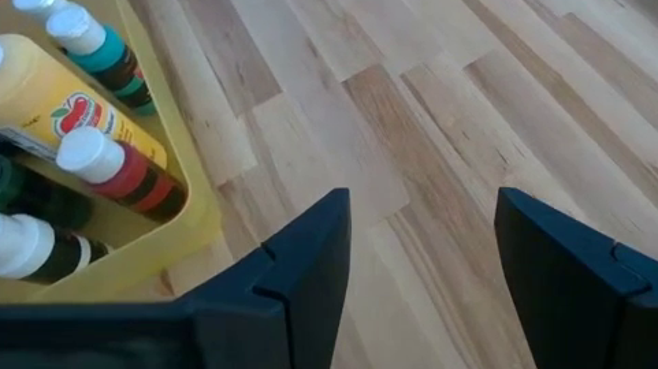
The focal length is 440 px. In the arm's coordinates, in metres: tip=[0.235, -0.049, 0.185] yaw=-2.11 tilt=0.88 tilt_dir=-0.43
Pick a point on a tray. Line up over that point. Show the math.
Tray: pixel (175, 238)
Spot straight below the gripper: (444, 306)
Error right in the picture ≈ -0.162 m
Error up in the picture ≈ 0.033 m
Picture right, in the arm's axes = (cos(yaw), sin(yaw)) = (cos(-2.11), sin(-2.11)) = (-0.513, -0.858)
Picture up, in the arm's axes = (-sin(yaw), cos(yaw)) = (0.858, -0.513)
Move = error right × picture right + error up × picture up = -0.162 × (-0.513, -0.858) + 0.033 × (0.858, -0.513) = (0.111, 0.122) m
New position = tip + move = (0.235, -0.049) + (0.111, 0.122) = (0.346, 0.073) m
Length of the move = √(0.111² + 0.122²) = 0.165 m
Lined up already (within 0.02 m)? 0.165 ≥ 0.02, so no
